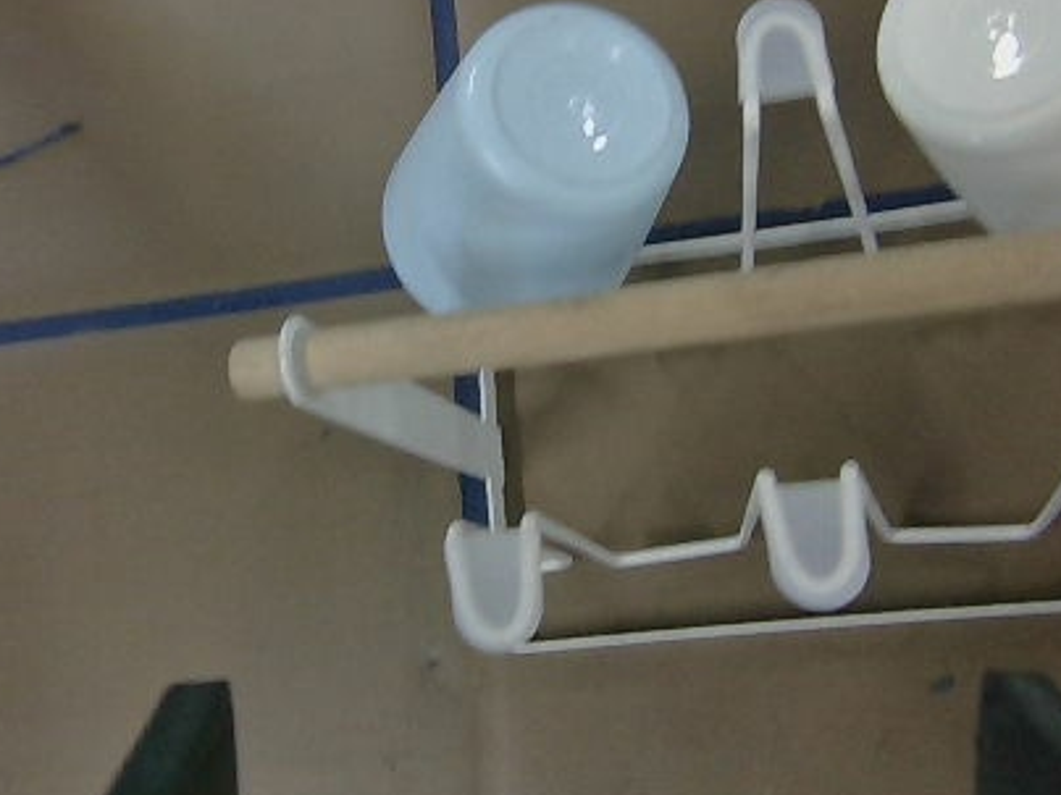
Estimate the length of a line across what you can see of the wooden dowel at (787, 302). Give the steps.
True span ≈ 1.4 cm
Edge pixels: (783, 266), (792, 333)
Apparent span = √((792 − 783)² + (333 − 266)²) = 68 px
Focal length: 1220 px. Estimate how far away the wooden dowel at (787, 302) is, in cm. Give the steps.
Distance from the camera = focal length × true span ÷ apparent span = 1220 × 1.4 ÷ 68 = 25.1 cm
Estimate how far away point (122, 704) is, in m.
0.445
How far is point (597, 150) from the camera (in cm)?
29.0
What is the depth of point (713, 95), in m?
0.447
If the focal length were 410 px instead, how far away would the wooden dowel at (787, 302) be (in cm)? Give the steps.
Distance from the camera = focal length × true span ÷ apparent span = 410 × 1.4 ÷ 68 = 8.4 cm
